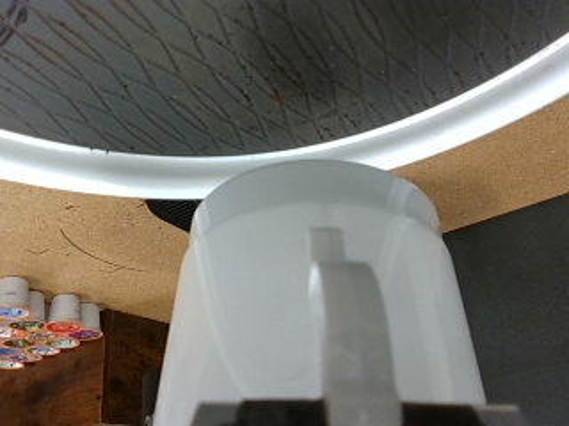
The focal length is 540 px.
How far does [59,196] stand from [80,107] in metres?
0.405

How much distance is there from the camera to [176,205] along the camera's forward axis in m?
0.537

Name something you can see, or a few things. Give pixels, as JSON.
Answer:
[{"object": "cup", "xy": [320, 302]}]

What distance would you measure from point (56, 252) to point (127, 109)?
53.8 centimetres

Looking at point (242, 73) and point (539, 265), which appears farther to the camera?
point (539, 265)

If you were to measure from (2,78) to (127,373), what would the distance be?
2.466ft

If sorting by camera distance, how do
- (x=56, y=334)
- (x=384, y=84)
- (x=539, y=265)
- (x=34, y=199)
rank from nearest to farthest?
(x=384, y=84) < (x=34, y=199) < (x=539, y=265) < (x=56, y=334)

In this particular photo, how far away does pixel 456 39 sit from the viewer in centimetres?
17.3

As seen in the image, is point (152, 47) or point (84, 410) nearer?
point (152, 47)

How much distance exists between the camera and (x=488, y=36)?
0.566 feet

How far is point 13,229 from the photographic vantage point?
60.3 cm

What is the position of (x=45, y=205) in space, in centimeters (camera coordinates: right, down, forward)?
(-25.6, -0.7, 56.5)

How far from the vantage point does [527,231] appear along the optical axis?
697 millimetres

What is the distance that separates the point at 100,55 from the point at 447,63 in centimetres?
11.0

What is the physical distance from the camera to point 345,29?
6.50 inches

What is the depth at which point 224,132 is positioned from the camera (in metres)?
0.201

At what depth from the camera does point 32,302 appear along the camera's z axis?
0.738 meters

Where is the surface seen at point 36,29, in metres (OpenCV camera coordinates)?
(-0.072, -0.051, 0.154)
